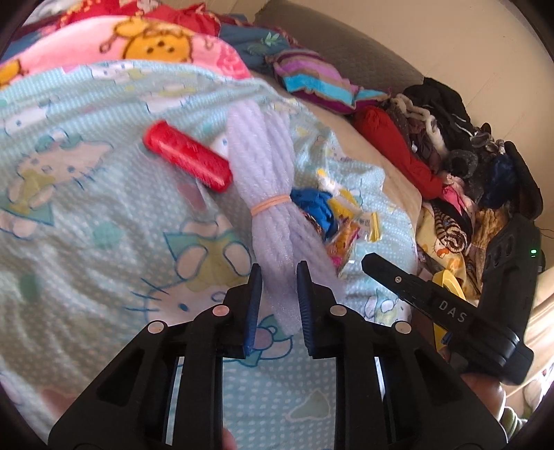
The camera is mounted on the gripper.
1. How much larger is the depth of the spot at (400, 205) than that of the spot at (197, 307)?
35.2 centimeters
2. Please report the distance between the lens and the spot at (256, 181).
13.6 centimeters
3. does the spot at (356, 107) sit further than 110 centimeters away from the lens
no
